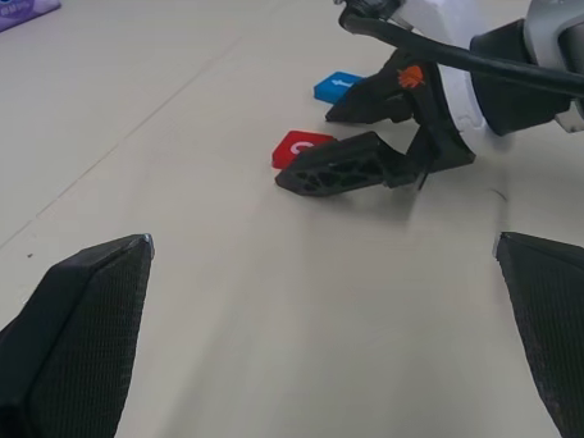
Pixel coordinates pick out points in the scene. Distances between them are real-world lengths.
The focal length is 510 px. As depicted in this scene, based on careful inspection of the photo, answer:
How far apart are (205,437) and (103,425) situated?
0.380 ft

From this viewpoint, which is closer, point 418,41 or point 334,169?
point 418,41

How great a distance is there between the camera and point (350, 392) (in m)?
0.190

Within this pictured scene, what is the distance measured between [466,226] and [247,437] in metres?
0.145

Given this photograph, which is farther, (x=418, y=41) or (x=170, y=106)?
(x=170, y=106)

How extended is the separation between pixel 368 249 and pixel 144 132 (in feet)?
0.650

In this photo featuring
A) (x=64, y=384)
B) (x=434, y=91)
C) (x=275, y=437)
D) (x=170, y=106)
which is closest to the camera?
(x=64, y=384)

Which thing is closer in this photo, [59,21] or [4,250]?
[4,250]

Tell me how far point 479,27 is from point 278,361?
17.2 cm

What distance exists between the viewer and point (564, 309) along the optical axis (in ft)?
0.261

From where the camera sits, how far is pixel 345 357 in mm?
202

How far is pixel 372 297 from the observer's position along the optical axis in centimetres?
22.5

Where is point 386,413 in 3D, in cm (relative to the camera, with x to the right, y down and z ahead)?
(3.4, 7.0, 18.3)

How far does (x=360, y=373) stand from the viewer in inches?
7.73

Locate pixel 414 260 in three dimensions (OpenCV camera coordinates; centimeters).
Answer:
(5.7, 2.0, 23.8)

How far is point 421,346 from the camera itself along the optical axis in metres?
0.203

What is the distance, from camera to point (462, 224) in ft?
0.827

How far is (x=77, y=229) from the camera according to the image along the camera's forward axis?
282mm

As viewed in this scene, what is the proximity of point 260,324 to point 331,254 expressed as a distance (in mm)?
52

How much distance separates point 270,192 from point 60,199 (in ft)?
0.429

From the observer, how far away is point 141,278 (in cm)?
9.7

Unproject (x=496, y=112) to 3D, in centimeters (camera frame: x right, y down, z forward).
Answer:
(9.2, -4.8, 22.7)

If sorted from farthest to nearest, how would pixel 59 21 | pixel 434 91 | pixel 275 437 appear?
pixel 59 21
pixel 434 91
pixel 275 437
